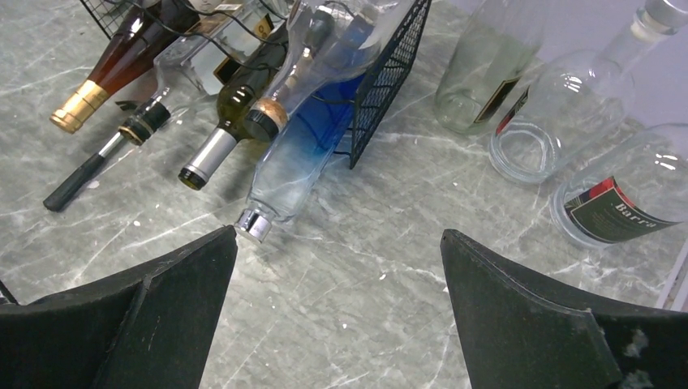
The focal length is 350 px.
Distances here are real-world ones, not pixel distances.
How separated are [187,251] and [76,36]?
0.583 m

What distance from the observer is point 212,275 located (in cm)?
12.5

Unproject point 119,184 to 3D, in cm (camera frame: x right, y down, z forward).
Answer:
(-28.0, -1.0, 42.4)

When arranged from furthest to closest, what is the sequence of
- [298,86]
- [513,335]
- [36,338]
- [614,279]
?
[614,279] > [298,86] > [513,335] > [36,338]

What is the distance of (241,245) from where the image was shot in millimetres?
404

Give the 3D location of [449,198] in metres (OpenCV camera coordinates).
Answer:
(0.125, 0.008, 0.443)

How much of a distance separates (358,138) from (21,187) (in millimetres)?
408

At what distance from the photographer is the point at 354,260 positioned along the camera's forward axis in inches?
15.96

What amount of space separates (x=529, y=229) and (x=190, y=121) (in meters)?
0.457

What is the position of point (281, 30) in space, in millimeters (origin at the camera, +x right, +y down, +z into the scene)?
(-85, -202, 435)

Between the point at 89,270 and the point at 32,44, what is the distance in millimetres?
360

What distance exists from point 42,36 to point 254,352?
1.777ft

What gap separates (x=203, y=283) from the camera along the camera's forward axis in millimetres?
118

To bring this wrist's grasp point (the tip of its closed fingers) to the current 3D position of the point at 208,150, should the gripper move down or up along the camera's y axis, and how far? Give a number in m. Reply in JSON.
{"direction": "up", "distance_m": 0.064}

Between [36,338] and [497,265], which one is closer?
[36,338]

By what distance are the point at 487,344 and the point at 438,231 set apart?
0.335 metres

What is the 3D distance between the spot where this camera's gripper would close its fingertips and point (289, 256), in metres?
0.267

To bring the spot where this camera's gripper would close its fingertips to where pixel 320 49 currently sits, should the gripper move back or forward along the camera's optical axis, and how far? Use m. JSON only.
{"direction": "forward", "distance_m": 0.154}

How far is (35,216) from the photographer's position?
1.320 ft

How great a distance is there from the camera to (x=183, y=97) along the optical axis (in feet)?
1.355

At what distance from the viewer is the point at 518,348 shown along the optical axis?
80mm

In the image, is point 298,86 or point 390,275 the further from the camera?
point 390,275

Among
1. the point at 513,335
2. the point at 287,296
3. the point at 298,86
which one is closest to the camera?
the point at 513,335

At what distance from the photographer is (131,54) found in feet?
1.426

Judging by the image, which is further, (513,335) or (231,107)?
(231,107)

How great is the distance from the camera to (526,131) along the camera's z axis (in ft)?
1.310

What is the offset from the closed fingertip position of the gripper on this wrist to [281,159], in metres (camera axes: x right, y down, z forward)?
(-0.064, -0.053, 0.208)
